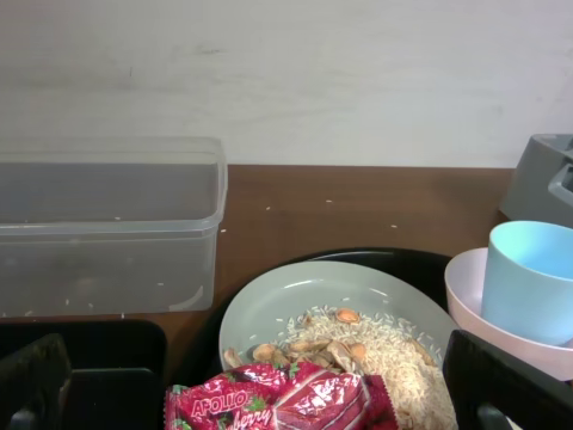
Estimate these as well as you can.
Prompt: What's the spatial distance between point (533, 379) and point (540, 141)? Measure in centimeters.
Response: The direct distance between point (533, 379) and point (540, 141) works out to 50.4 cm.

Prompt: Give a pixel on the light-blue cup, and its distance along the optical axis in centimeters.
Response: (546, 281), 26.2 cm

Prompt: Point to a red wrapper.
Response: (277, 400)

